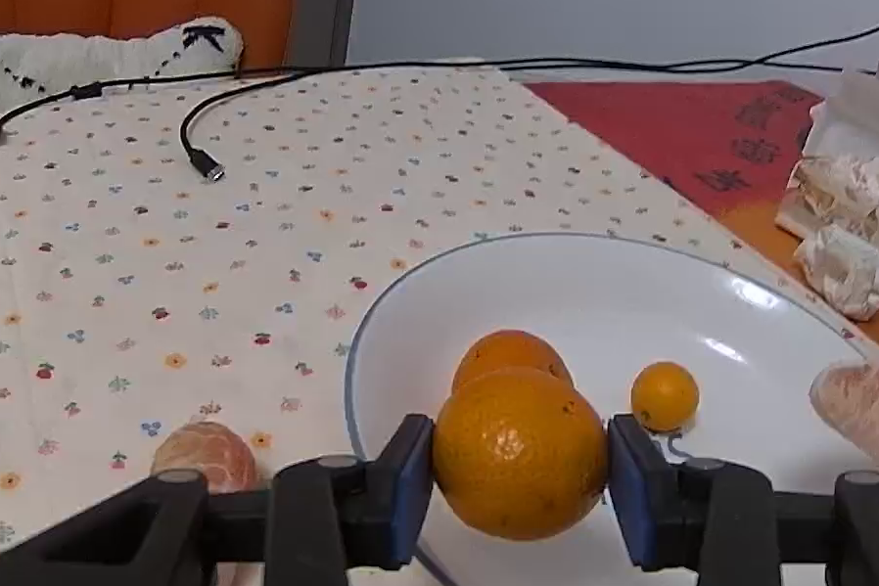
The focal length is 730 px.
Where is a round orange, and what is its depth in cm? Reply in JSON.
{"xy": [518, 441], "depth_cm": 13.3}
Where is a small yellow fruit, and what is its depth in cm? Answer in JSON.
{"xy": [665, 397], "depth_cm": 25.7}
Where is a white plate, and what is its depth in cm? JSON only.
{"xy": [616, 308], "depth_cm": 30.5}
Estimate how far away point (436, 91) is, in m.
0.531
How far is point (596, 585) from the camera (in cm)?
20.2
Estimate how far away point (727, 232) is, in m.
0.427
